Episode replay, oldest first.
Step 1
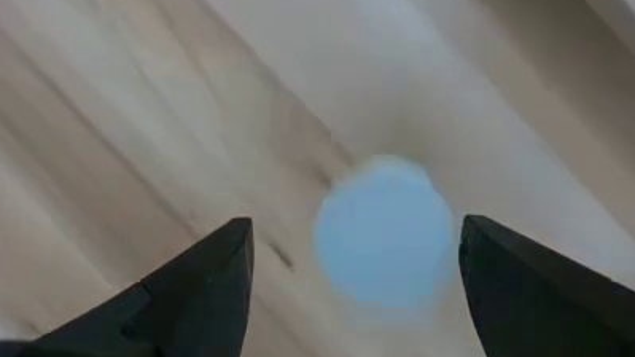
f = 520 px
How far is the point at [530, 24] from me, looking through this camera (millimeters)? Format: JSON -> {"result_mm": 146}
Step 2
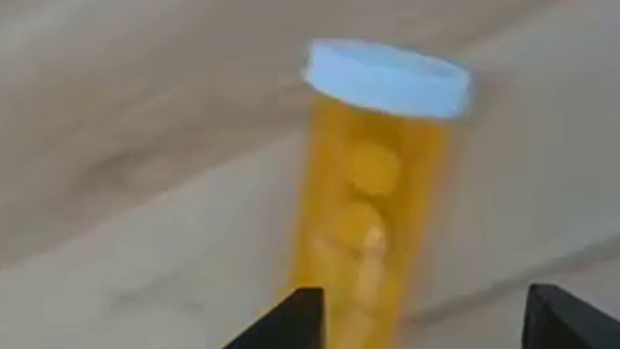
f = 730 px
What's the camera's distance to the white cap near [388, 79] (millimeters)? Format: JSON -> {"result_mm": 130}
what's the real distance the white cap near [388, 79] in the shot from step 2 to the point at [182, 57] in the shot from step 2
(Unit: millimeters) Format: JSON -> {"result_mm": 43}
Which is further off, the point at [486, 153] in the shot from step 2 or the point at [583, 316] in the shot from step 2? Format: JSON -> {"result": "point at [486, 153] in the shot from step 2"}
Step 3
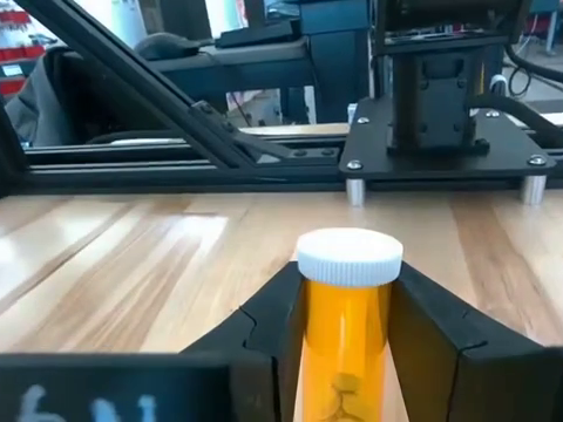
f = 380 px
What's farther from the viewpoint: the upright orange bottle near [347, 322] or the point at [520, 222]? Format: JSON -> {"result": "point at [520, 222]"}
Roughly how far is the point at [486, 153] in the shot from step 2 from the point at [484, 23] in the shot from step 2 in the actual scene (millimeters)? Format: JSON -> {"result_mm": 24}
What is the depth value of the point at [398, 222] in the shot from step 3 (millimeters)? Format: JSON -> {"result_mm": 245}
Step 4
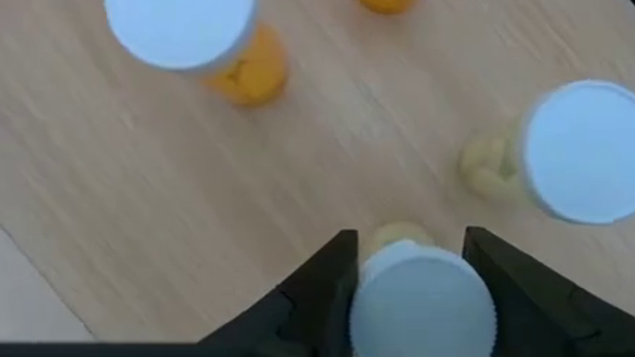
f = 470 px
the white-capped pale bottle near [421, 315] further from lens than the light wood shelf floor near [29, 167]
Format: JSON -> {"result": false}
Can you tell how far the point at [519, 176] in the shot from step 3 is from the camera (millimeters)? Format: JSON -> {"result_mm": 226}
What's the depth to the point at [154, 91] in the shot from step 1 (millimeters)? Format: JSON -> {"result_mm": 162}
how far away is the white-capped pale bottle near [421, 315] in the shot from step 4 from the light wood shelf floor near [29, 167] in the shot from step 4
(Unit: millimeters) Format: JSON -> {"result_mm": 132}
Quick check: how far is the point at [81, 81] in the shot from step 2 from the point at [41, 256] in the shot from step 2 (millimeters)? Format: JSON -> {"result_mm": 41}
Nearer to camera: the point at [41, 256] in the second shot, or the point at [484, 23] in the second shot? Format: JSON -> {"result": "point at [484, 23] in the second shot"}
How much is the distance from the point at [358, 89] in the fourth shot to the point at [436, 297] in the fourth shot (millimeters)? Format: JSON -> {"result_mm": 81}
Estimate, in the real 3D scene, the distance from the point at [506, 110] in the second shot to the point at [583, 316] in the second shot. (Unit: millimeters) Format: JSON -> {"result_mm": 54}
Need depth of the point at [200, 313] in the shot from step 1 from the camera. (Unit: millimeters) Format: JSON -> {"result_mm": 75}
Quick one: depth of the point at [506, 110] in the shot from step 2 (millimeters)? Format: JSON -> {"result_mm": 135}
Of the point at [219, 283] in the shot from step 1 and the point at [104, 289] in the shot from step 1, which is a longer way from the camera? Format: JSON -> {"result": "point at [104, 289] in the shot from step 1"}
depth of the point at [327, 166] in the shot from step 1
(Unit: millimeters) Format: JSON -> {"result_mm": 160}
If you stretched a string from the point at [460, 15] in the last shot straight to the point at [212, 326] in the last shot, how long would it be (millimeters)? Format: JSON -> {"result_mm": 123}
